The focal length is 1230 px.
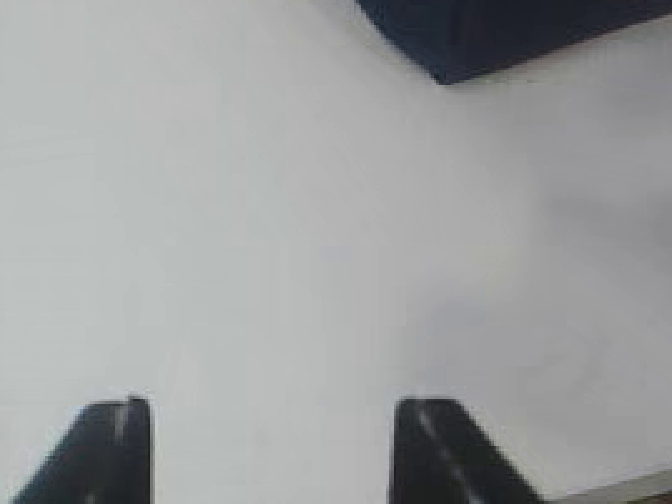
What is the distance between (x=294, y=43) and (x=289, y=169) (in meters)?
0.06

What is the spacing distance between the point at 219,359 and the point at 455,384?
0.229ft

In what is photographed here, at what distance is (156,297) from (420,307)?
8.1cm

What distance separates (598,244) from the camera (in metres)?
0.39

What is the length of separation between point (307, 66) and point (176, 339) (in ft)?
0.37

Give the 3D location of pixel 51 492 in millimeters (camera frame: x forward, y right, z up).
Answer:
(96, -22, -19)

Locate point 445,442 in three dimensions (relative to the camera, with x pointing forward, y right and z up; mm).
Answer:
(108, 9, -16)

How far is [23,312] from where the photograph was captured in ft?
1.25

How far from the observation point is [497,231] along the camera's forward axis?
390 mm

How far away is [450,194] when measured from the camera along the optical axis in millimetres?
398

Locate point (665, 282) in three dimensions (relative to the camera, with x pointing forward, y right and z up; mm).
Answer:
(378, 98, -8)

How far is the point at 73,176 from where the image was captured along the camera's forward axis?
1.344ft

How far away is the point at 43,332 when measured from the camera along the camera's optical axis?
1.238 feet

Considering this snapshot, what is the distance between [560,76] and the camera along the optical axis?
421 mm

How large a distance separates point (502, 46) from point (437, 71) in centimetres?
2.3

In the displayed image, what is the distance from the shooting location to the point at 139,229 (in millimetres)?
397

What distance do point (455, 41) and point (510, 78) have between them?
1.16 inches

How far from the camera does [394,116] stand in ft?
1.37
